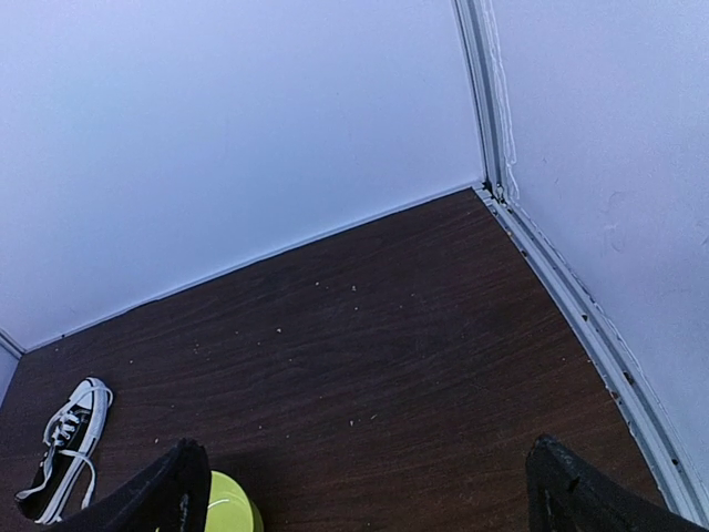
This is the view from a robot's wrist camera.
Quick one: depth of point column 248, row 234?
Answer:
23.3 inches
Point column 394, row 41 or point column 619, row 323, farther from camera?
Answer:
Point column 394, row 41
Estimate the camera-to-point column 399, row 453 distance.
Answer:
12.5 inches
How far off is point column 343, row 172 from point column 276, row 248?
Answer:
6.8 inches
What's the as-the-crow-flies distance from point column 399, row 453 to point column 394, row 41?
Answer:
18.8 inches
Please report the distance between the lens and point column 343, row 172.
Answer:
21.4 inches
